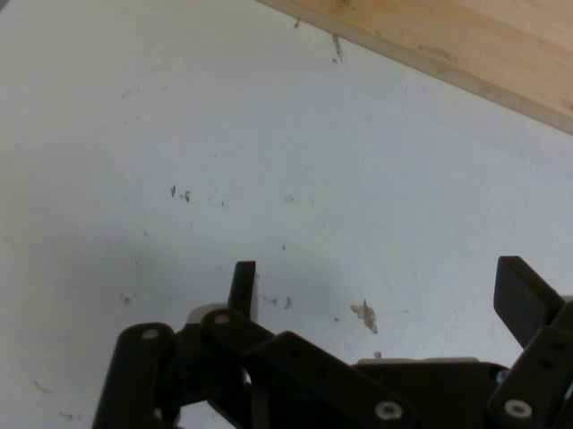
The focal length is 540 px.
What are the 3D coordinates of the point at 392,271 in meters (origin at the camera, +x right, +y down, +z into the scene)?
(0.057, 0.031, 0.292)

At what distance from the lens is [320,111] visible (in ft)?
1.050

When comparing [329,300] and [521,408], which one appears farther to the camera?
[329,300]

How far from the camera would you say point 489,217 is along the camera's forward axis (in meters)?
0.309

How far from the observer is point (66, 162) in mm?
294

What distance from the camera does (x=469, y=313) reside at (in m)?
0.288

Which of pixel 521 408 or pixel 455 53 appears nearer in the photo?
pixel 521 408

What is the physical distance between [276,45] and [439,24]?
99 mm

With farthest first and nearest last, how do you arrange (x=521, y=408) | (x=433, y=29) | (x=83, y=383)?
(x=433, y=29) > (x=83, y=383) > (x=521, y=408)

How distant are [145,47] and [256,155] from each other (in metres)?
0.094

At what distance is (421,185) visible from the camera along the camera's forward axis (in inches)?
12.26

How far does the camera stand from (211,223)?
290mm

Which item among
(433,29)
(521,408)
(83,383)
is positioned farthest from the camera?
(433,29)

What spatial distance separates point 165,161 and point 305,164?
0.078 m

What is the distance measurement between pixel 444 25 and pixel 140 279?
9.12 inches

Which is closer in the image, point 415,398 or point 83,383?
point 415,398

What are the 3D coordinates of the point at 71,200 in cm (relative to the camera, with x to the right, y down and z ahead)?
(-11.4, -0.7, 28.7)

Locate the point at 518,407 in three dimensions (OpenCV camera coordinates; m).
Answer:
(0.041, 0.034, 0.096)

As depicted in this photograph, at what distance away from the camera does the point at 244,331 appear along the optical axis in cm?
13.0

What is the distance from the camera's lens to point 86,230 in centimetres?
28.3

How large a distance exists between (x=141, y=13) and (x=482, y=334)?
0.879 feet

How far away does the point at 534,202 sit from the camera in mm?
315

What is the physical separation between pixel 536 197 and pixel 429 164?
64 millimetres
